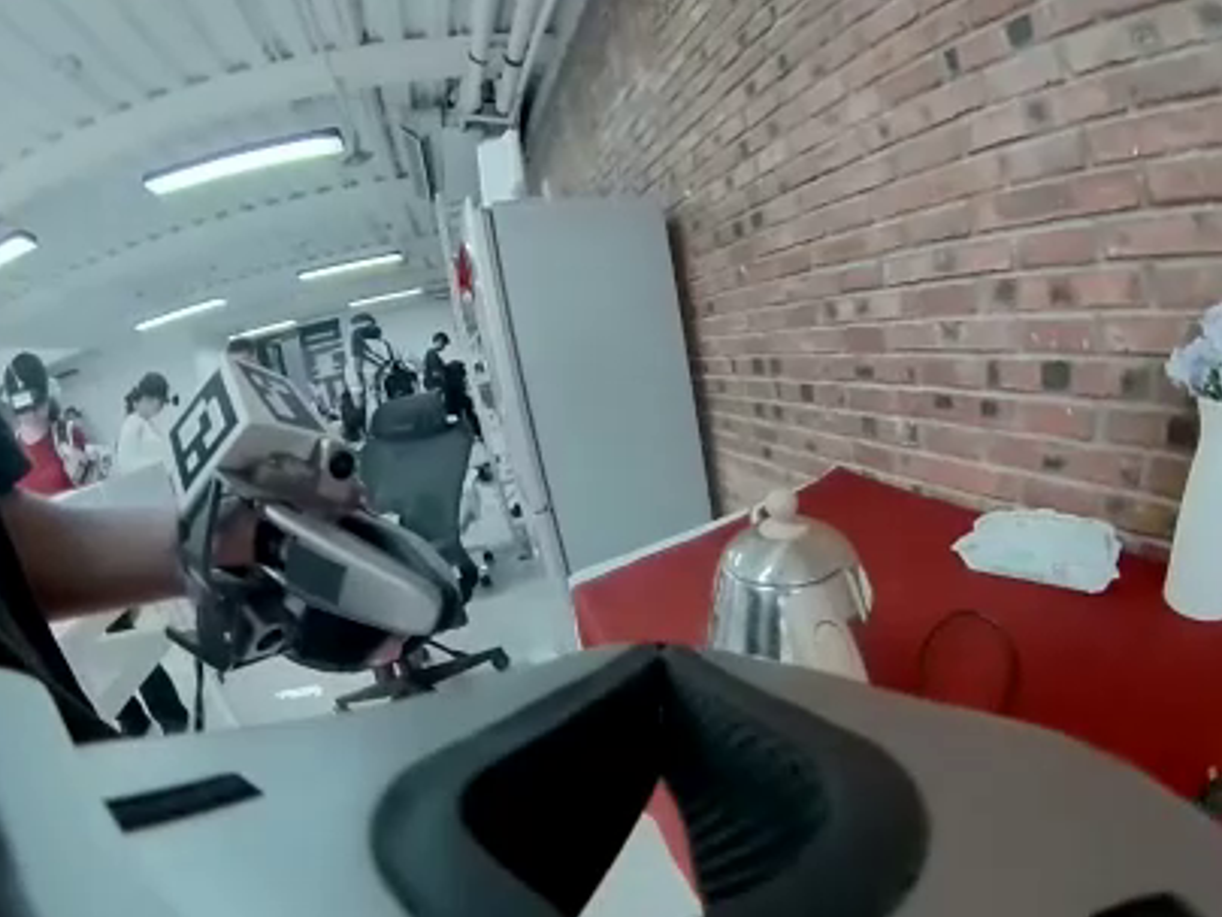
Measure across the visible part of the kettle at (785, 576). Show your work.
Actual span ≈ 11.5 cm
Opposite edges: (718, 563), (872, 595)
Span in the image = sqrt((872 - 718)^2 + (595 - 563)^2) = 157 px
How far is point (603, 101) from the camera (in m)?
1.609
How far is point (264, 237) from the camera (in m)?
3.281
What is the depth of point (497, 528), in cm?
288.4
